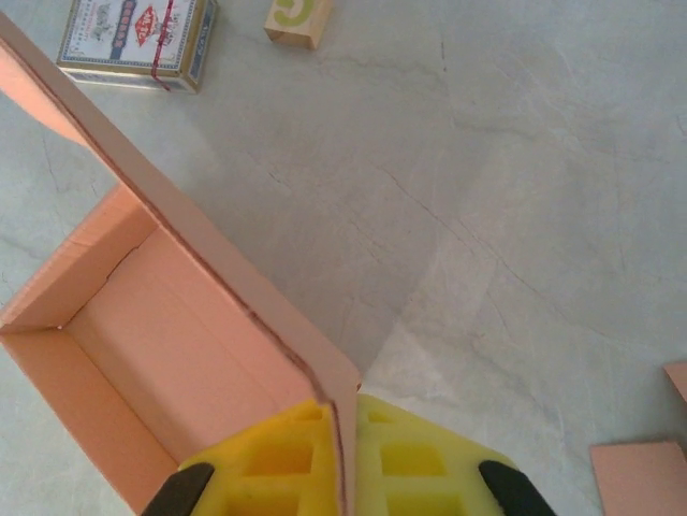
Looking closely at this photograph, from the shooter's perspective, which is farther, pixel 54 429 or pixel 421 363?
pixel 54 429

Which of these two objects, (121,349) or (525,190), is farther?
(121,349)

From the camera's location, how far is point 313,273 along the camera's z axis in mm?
226

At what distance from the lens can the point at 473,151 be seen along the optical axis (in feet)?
0.72

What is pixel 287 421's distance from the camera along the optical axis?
0.254ft

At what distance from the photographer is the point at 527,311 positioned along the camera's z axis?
0.669 feet

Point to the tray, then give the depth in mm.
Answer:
(161,355), 233 mm

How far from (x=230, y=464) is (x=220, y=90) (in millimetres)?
235

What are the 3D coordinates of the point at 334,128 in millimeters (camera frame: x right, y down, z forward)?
(-2, -73, 235)

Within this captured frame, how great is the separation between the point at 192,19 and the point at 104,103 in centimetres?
7.9

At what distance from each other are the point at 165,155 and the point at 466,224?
17.9 centimetres

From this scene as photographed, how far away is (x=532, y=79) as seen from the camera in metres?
0.22

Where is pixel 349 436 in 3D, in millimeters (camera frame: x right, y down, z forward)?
(2, 30, 71)

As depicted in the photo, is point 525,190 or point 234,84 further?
point 234,84

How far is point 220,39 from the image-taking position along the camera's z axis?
0.26 m

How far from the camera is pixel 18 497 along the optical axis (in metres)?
0.24

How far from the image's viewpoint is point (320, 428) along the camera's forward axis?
0.07 m

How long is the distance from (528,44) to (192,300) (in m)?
0.23
